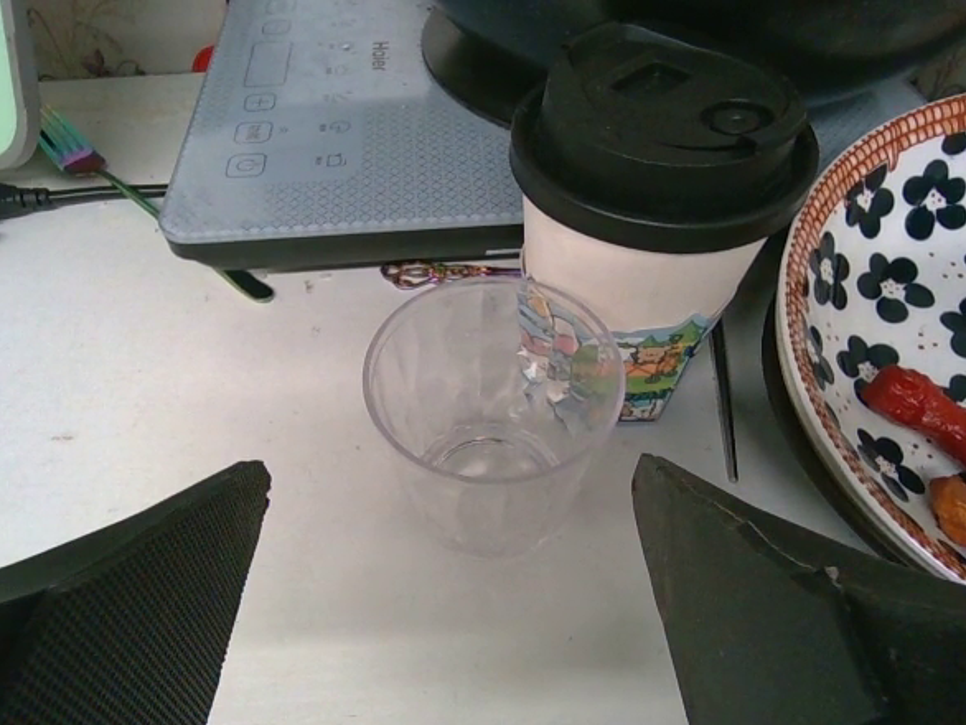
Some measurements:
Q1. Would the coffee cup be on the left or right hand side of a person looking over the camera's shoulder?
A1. Right.

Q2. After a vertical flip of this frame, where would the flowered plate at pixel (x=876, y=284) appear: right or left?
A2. Right.

